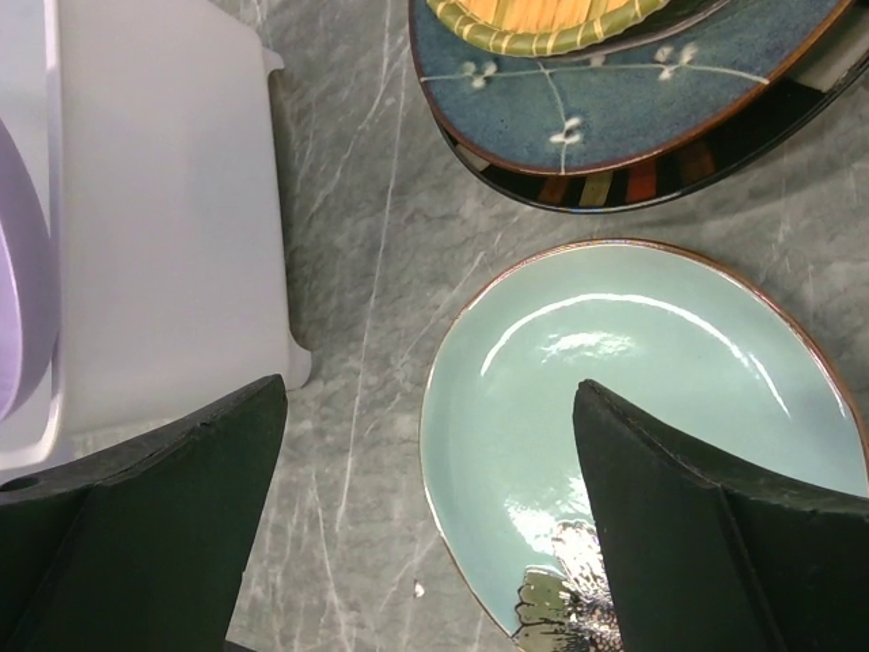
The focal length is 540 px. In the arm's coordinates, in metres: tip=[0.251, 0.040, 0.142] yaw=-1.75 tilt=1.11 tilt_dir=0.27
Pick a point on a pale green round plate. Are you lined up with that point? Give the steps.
Pale green round plate: at (644, 318)
Going straight down, the gripper lands at: (622, 376)
Offset right in the picture ≈ 0.012 m
Offset up in the picture ≈ 0.025 m
Picture right, in the arm's axes = (cos(yaw), sin(yaw)) = (cos(-1.75), sin(-1.75)) = (-0.178, -0.984)
Picture up, in the arm's axes = (-sin(yaw), cos(yaw)) = (0.984, -0.178)
Move = offset right × picture right + offset up × picture up = 0.012 × (-0.178, -0.984) + 0.025 × (0.984, -0.178) = (0.022, -0.016) m
New position = tip + move = (0.251, 0.040) + (0.022, -0.016) = (0.273, 0.024) m
Distance to move = √(0.022² + (-0.016)²) = 0.027 m
Lined up (within 0.02 m)? 0.027 ≥ 0.02, so no
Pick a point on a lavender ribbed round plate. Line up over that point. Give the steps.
Lavender ribbed round plate: at (29, 261)
Going straight down, the gripper lands at: (622, 376)
Offset right in the picture ≈ -0.164 m
Offset up in the picture ≈ 0.048 m
Picture right, in the arm's axes = (cos(yaw), sin(yaw)) = (cos(-1.75), sin(-1.75)) = (-0.178, -0.984)
Picture up, in the arm's axes = (-sin(yaw), cos(yaw)) = (0.984, -0.178)
Move = offset right × picture right + offset up × picture up = -0.164 × (-0.178, -0.984) + 0.048 × (0.984, -0.178) = (0.076, 0.153) m
New position = tip + move = (0.251, 0.040) + (0.076, 0.153) = (0.327, 0.193) m
Distance to move = √(0.076² + 0.153²) = 0.171 m
Lined up before moving (within 0.02 m)? 0.171 ≥ 0.02, so no
